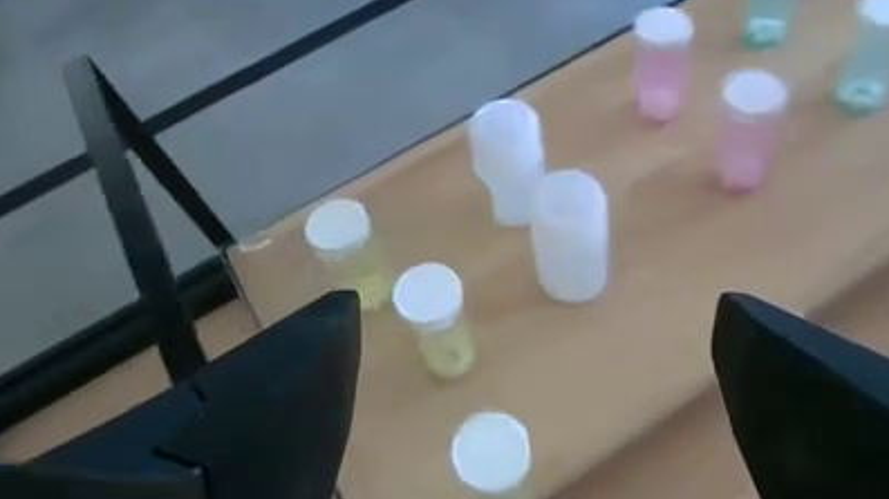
To back off from the yellowish bottle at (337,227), should the gripper slide right or left?
Answer: right
in this photo, which way does the white cap at (491,453) have to slide to end up at the yellowish bottle: right or left?
Answer: left
When the white cap at (491,453) is moved to the yellowish bottle, is the motion up or down in the image?
Answer: up
